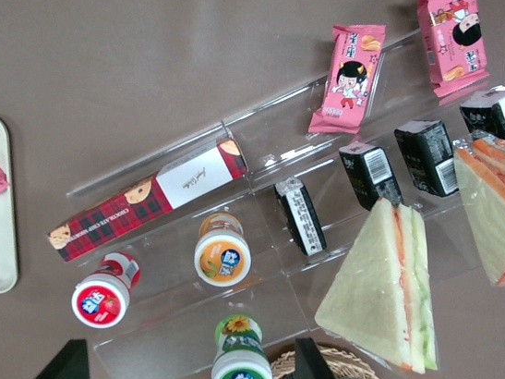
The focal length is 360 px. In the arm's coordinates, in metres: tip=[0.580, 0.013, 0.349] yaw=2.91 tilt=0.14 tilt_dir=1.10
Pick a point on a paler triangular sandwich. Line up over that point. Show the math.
Paler triangular sandwich: pixel (389, 286)
Going straight down, the gripper lands at: (219, 193)
Offset right in the picture ≈ 0.148 m
Offset up in the picture ≈ -0.043 m
Picture right, in the arm's axes = (cos(yaw), sin(yaw)) = (cos(2.91), sin(2.91)) = (-0.973, 0.230)
Picture up, in the arm's axes = (-sin(yaw), cos(yaw)) = (-0.230, -0.973)
Move = offset right × picture right + offset up × picture up = 0.148 × (-0.973, 0.230) + (-0.043) × (-0.230, -0.973) = (-0.134, 0.076) m
New position = tip + move = (0.580, 0.013) + (-0.134, 0.076) = (0.446, 0.089) m
Length of the move = √((-0.134)² + 0.076²) = 0.154 m
Lined up to begin with (within 0.02 m)? 0.154 ≥ 0.02, so no
